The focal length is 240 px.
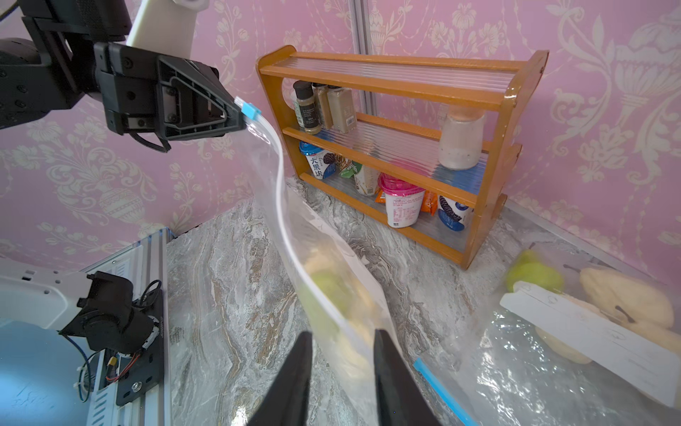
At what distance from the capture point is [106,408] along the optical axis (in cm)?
39.4

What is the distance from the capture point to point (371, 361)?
0.660ft

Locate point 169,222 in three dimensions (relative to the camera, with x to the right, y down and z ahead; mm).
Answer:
(-498, 37, 691)

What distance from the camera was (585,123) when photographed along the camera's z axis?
1.204 feet

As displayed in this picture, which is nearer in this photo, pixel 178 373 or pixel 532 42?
pixel 532 42

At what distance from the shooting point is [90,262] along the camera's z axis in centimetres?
63.9

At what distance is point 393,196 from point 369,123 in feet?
0.648

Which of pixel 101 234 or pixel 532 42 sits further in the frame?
pixel 101 234

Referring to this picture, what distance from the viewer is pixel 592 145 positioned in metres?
0.373

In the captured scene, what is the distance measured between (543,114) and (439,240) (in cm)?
26.5

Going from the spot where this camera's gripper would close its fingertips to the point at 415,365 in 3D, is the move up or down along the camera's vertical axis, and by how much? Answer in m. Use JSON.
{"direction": "down", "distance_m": 0.165}

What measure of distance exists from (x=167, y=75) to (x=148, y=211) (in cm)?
59.3

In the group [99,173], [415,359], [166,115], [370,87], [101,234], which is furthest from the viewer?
[101,234]

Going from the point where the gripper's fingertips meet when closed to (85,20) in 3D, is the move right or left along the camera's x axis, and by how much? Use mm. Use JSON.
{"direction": "left", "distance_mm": 225}

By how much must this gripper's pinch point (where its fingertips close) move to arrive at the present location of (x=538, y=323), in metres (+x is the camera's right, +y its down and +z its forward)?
(0.228, 0.074, 0.181)

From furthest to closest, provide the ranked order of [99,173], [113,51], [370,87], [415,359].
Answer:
[99,173] → [415,359] → [370,87] → [113,51]

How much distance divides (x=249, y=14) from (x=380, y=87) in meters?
0.433

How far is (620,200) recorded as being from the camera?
1.227 feet

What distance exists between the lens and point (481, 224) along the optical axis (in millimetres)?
358

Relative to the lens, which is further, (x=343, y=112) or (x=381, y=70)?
(x=343, y=112)

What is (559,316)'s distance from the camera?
27.2 cm

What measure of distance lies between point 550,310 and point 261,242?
0.532 meters

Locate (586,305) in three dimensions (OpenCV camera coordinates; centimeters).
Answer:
(31.7, 11.6, 30.8)

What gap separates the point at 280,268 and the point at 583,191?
1.904ft

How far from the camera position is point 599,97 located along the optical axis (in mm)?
340

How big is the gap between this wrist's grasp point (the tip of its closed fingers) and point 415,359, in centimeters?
33.0

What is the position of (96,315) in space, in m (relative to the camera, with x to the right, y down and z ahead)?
(-0.370, 0.151, 0.362)
